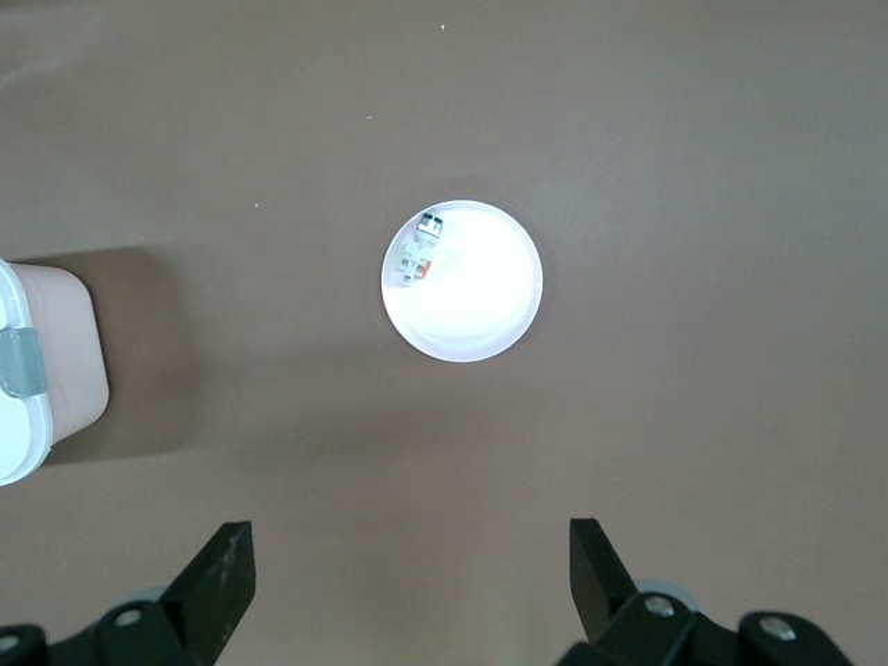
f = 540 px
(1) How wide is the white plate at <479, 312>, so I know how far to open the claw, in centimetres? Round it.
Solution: 19 centimetres, roughly.
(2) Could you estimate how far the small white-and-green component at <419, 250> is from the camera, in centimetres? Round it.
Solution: Estimated at 59 centimetres.
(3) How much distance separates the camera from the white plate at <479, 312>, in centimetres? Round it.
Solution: 63 centimetres or so.
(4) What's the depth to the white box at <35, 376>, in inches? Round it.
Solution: The white box at <35, 376> sits about 20 inches away.
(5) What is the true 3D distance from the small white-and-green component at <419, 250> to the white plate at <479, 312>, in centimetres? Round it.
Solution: Around 10 centimetres.
